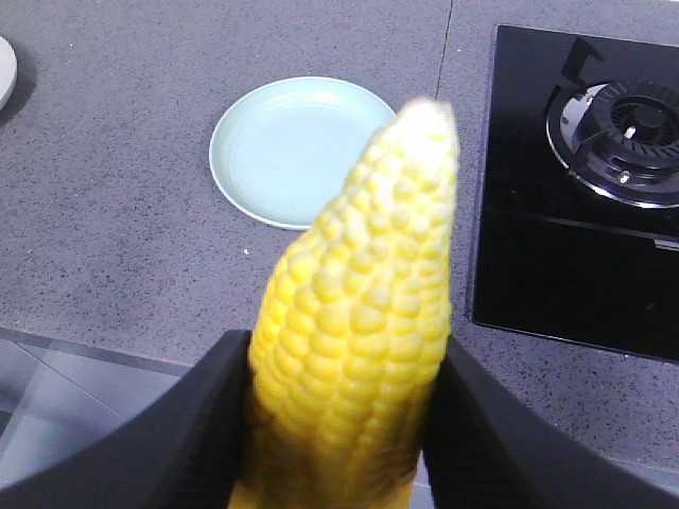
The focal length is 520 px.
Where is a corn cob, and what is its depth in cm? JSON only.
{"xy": [347, 349], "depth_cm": 9.2}
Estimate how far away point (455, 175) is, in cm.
9.9
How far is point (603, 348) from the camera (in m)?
0.438
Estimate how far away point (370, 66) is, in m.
0.631
